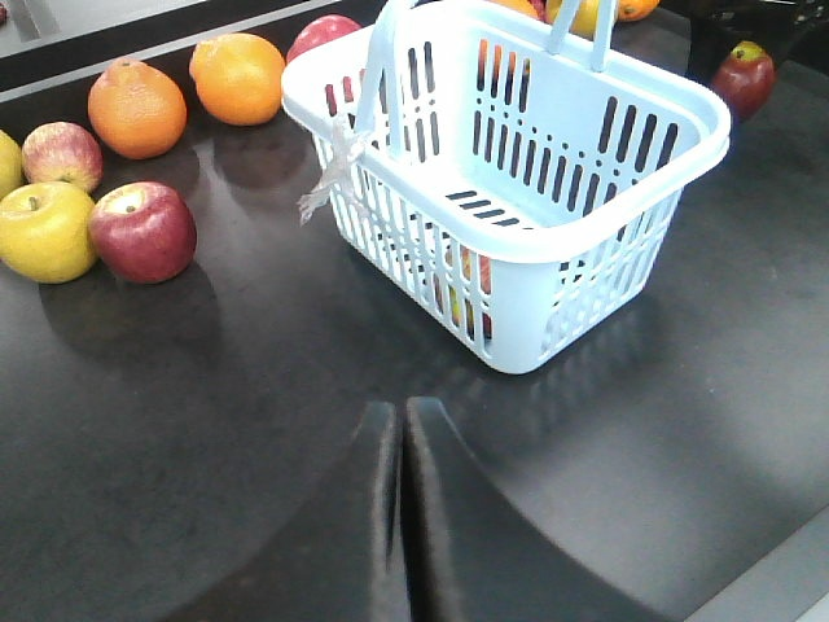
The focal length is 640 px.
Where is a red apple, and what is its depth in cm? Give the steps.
Location: (143, 226)
Endpoints: (122, 187), (167, 279)
Span in the image = √((167 - 122)² + (279 - 187)²) = 102 px
Real span ≈ 8.3 cm
Depth = focal length × real span / span in the image = 640 × 8.3 / 102 = 52.1 cm
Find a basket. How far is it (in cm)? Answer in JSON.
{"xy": [508, 161], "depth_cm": 56.2}
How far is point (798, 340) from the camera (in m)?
0.449
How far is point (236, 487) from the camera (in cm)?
40.4
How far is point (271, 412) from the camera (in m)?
0.442
